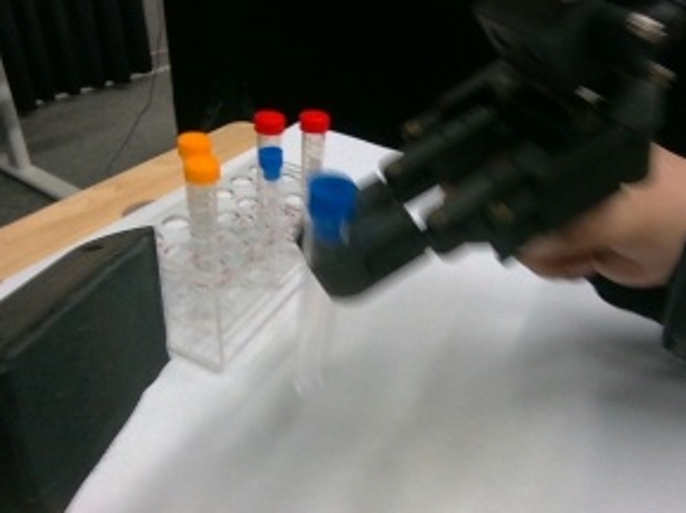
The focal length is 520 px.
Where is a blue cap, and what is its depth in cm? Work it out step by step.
Pixel: (333, 186)
Endpoints: (333, 174), (333, 241)
Apparent size = 241 - 174 = 67 px
Actual size: about 2.3 cm
Depth = focal length * actual size / apparent size = 520 * 2.3 / 67 = 17.9 cm
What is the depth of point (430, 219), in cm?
18.0
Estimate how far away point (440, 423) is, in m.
0.312
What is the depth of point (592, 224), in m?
0.194
